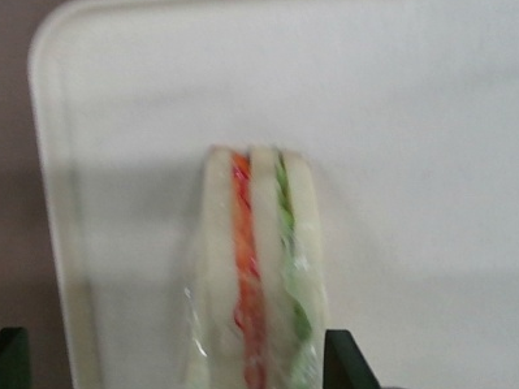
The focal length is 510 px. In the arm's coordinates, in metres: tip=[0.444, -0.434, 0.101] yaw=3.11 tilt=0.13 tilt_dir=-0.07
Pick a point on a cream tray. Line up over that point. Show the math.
Cream tray: pixel (448, 103)
Going straight down, the gripper lands at: (195, 300)
Gap right in the image: about 0.108 m
Gap up in the image: about 0.071 m
Image right, in the arm's axes = (cos(yaw), sin(yaw)) = (cos(3.11), sin(3.11)) = (-1.000, 0.032)
Image up, in the arm's axes = (-sin(yaw), cos(yaw)) = (-0.032, -1.000)
Move = gap right * image right + gap up * image up = 0.108 * (-1.000, 0.032) + 0.071 * (-0.032, -1.000) = (-0.110, -0.068) m
Target = tip + move = (0.444, -0.434) + (-0.110, -0.068) = (0.334, -0.502) m
Length of the move = sqrt((-0.110)^2 + (-0.068)^2) = 0.129 m
Lined up before moving (within 0.02 m)? 0.129 >= 0.02, so no
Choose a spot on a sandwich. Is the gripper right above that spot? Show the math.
Sandwich: pixel (262, 310)
Going straight down, the gripper lands at: (195, 300)
Gap right in the image: about 0.025 m
Gap up in the image: about 0.000 m
Image right, in the arm's axes = (cos(yaw), sin(yaw)) = (cos(3.11), sin(3.11)) = (-1.000, 0.032)
Image up, in the arm's axes = (-sin(yaw), cos(yaw)) = (-0.032, -1.000)
Move = gap right * image right + gap up * image up = 0.025 * (-1.000, 0.032) + 0.000 * (-0.032, -1.000) = (-0.025, 0.001) m
Target = tip + move = (0.444, -0.434) + (-0.025, 0.001) = (0.419, -0.433) m
Length of the move = sqrt((-0.025)^2 + 0.001^2) = 0.025 m
Lined up (within 0.02 m)? 0.025 >= 0.02, so no
